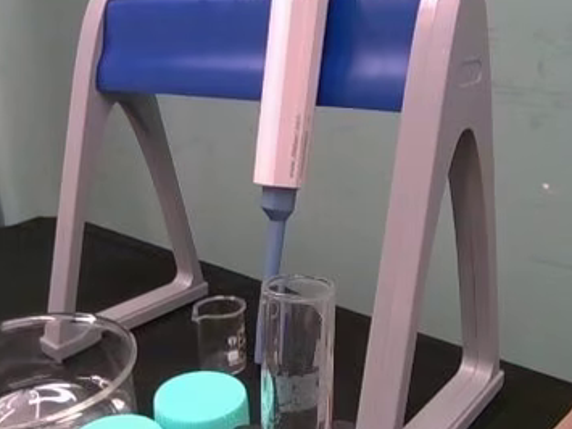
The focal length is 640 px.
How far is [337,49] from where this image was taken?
343 mm

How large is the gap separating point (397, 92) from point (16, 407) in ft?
0.773

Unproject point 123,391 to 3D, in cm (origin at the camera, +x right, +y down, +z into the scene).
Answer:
(-6.5, 7.1, 25.0)

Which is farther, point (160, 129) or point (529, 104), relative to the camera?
point (529, 104)

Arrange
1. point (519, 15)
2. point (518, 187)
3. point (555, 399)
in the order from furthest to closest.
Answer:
point (518, 187)
point (519, 15)
point (555, 399)

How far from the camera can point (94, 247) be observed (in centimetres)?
74.5

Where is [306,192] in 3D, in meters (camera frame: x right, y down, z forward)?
(0.029, -0.031, 0.925)

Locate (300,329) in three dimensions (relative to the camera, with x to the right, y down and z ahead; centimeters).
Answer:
(0.3, 2.6, 14.5)

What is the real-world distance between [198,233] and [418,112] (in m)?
0.835

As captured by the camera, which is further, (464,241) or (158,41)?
(158,41)

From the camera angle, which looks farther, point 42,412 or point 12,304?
point 12,304

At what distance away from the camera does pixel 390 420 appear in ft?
1.044

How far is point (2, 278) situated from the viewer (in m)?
0.664

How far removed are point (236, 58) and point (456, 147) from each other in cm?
14.2

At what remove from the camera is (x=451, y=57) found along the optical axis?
0.300 meters

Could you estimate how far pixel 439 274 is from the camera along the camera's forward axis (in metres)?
0.811

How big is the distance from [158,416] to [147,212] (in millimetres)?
1030

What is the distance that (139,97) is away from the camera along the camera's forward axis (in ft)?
1.641

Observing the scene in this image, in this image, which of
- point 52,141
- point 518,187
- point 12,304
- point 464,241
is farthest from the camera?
point 52,141

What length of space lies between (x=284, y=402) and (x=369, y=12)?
0.792 ft

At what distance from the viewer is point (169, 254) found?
0.711 meters

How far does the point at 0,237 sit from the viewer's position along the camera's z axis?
78.8 cm

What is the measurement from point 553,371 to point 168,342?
480mm
